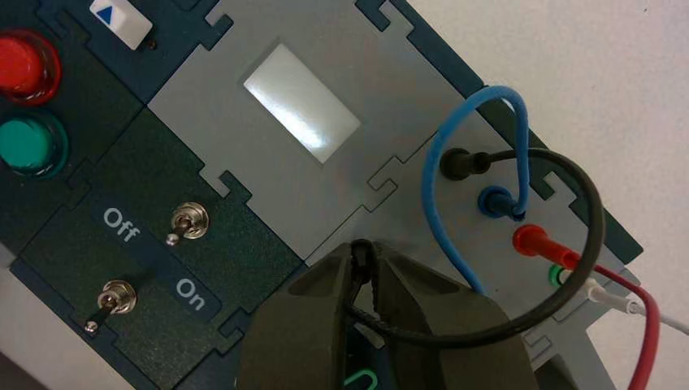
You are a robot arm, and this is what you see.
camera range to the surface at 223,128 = 152 mm.
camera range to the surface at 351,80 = 146 mm.
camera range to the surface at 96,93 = 153 mm.
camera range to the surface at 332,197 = 152 mm.
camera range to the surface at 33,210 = 162 mm.
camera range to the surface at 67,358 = 268 mm.
